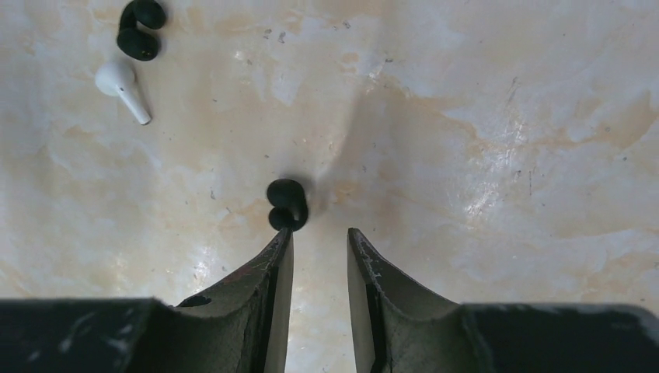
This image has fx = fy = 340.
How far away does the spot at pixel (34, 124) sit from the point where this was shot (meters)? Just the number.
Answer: 0.195
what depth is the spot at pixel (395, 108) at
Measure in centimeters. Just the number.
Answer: 14.2
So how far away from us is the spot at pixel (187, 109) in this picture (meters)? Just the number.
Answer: 0.167
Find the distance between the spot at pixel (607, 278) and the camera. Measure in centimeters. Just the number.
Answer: 14.5
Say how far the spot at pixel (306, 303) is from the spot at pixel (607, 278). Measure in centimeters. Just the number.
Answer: 14.4
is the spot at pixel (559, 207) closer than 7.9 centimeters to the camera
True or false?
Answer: False
